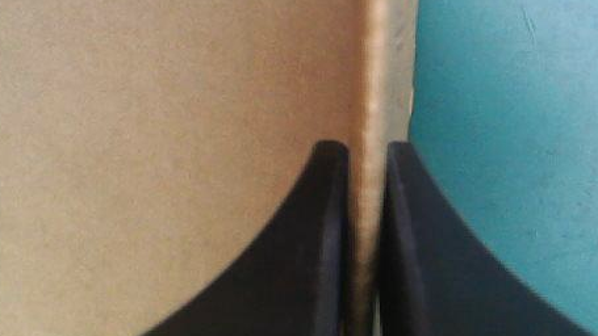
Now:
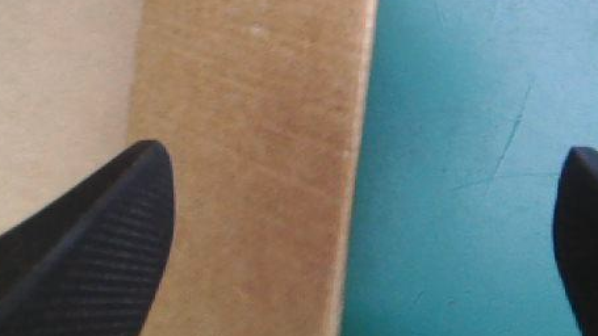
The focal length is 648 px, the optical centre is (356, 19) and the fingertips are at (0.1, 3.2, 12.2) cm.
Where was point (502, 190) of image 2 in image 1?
out of view
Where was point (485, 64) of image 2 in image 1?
[590, 90]
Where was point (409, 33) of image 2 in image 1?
[486, 47]
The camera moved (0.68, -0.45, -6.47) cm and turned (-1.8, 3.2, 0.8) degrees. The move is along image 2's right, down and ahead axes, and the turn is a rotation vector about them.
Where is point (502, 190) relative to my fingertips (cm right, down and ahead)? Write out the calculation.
Same point in image 1: out of view, so can't triangulate
Depth ≈ 26.6 cm
Right of the camera = (x - centre x) · depth / focal length = (502 - 356) · 26.6 / 648 = 6.0 cm
Down from the camera = (y - centre y) · depth / focal length = (190 - 19) · 26.6 / 648 = 7.0 cm
Offset = (right, down, depth) - fingertips = (6.0, 7.0, 26.6) - (0.1, 3.2, 12.2) = (5.9, 3.8, 14.4) cm
Between the fingers? no
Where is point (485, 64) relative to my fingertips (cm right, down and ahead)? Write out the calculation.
Same point in image 1: (590, 90)
Lens distortion: small
Corrected for the turn = (590, 90) rotated by (1.8, -3.2, -0.8) degrees = (550, 65)
Disparity in x = 550 - 485 = 65 px
Pixels from centre = 550 - 356 = 194 px
Depth = (focal length · move right - pixels from centre · move ahead) / disparity = (648 · 0.68 - 194 · (-6.47)) / 65 = (440.64 - (-1255.18)) / 65 = 1695.82 / 65 = 26.1 cm
Right of the camera = (x - centre x) · depth / focal length = (485 - 356) · 26.1 / 648 = 5.2 cm
Down from the camera = (y - centre y) · depth / focal length = (64 - 19) · 26.1 / 648 = 1.8 cm
Offset = (right, down, depth) - fingertips = (5.2, 1.8, 26.1) - (0.1, 3.2, 12.2) = (5.1, -1.4, 13.9) cm
Between the fingers? no
